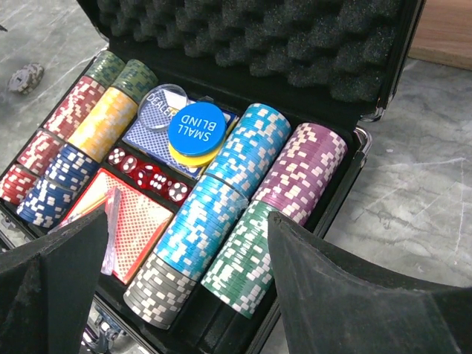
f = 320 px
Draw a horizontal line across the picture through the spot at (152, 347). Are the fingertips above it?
Yes
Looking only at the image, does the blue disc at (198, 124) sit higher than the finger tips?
Yes
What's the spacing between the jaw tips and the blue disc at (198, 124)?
About 0.133 m
